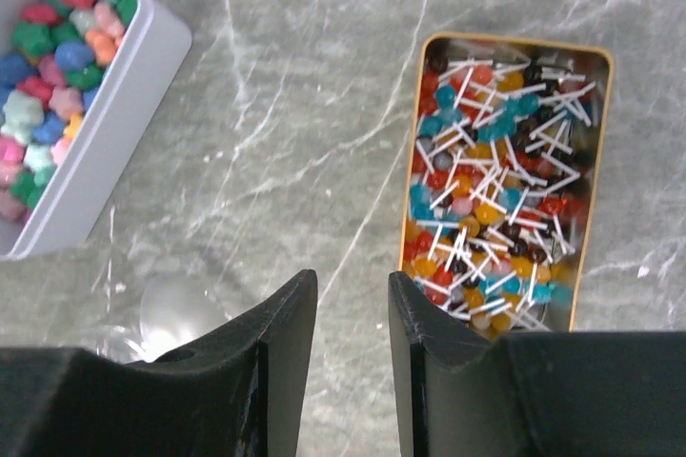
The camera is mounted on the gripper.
the light grey bin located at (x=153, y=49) side-to-side offset from the jaws: left 5.1 inches
end effector to the light grey bin axial: 6.7 inches
